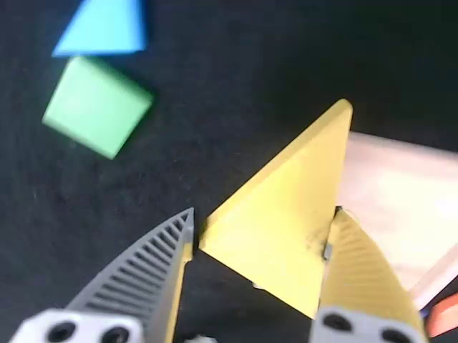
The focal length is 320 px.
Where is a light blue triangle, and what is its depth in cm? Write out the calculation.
Location: (104, 28)
Edges: (65, 28), (145, 25)
Size in the image = sqrt((145 - 65)**2 + (28 - 25)**2) = 80 px
True size ~ 3.1 cm
Depth = focal length * true size / size in the image = 320 * 3.1 / 80 = 12.4 cm
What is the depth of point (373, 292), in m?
0.087
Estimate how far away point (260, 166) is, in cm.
16.0
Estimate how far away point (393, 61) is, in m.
0.128
